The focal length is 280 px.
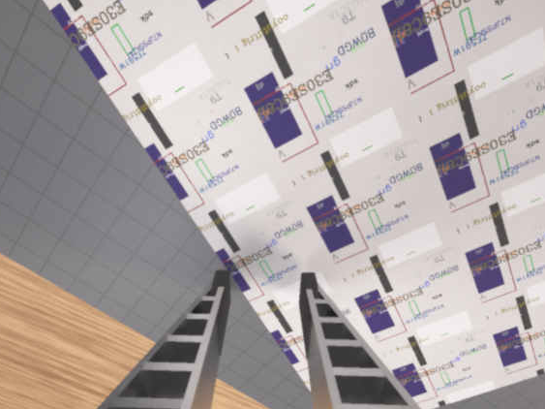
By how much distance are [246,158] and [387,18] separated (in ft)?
0.253

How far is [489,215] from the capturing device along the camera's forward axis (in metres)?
0.139

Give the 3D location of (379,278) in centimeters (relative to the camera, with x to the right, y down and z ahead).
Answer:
(5.7, 3.9, 15.1)

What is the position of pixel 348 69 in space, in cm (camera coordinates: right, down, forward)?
(3.1, -5.5, 11.7)

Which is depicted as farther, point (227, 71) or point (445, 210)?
point (445, 210)

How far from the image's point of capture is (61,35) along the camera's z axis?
11.1 cm

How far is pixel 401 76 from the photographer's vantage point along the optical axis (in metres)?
0.118

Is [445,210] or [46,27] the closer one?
[46,27]

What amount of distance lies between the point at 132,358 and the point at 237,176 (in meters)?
0.134

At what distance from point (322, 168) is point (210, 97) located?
58mm

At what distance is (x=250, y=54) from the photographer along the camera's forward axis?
0.114 m

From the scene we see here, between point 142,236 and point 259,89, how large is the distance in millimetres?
91

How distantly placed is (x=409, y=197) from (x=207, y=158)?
96 millimetres

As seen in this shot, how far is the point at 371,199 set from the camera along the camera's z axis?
0.136m

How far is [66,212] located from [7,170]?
31 millimetres

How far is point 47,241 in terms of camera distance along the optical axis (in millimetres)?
142

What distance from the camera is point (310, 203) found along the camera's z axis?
0.447 ft

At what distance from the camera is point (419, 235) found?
14.3 cm

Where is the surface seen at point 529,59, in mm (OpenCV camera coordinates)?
(102, -57, 116)

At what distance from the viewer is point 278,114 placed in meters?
0.122
